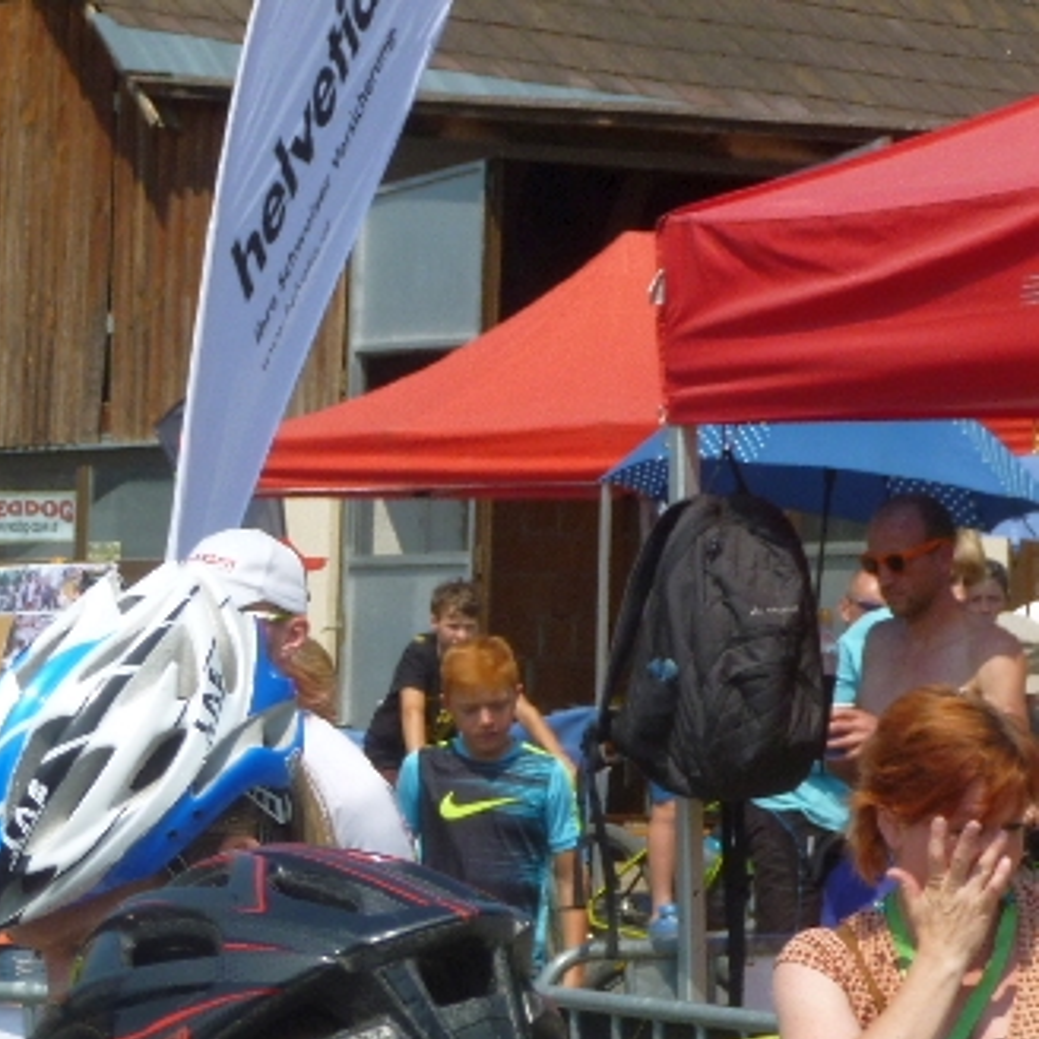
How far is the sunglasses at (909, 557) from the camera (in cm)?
1300.0
